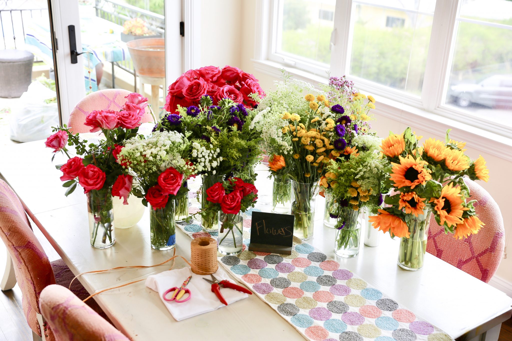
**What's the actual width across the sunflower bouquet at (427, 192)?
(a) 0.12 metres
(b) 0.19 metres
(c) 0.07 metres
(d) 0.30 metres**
d

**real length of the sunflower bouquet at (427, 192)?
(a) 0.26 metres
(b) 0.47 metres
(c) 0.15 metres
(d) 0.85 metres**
b

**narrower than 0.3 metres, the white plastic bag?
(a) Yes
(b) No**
b

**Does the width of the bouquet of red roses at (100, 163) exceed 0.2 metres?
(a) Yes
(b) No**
a

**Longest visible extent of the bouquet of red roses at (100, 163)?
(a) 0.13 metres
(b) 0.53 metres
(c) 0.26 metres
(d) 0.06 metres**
b

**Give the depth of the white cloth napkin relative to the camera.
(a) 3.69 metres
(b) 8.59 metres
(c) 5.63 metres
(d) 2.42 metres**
d

